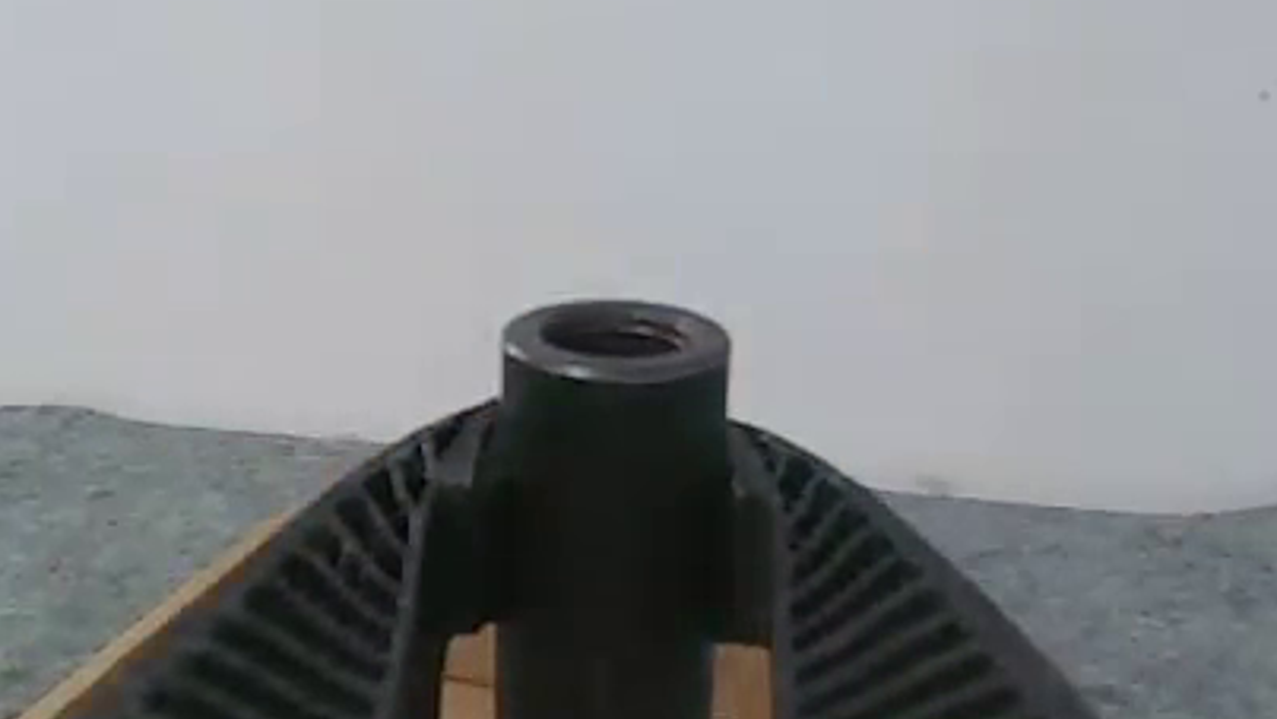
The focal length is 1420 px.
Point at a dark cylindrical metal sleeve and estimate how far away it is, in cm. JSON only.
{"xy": [606, 460], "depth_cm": 11.0}
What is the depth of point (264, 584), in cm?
9.5
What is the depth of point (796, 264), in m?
0.478
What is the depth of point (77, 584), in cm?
41.1
